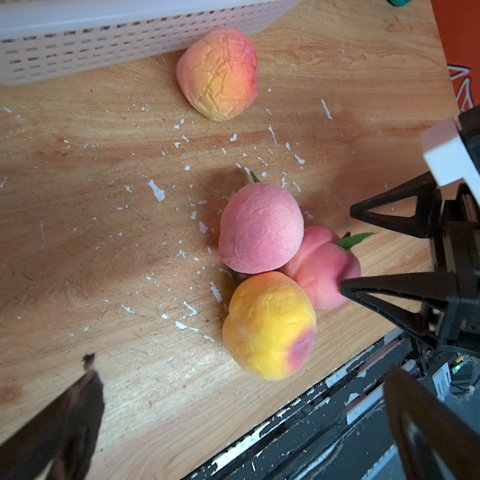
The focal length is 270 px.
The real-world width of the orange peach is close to three inches.
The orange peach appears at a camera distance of nine inches.
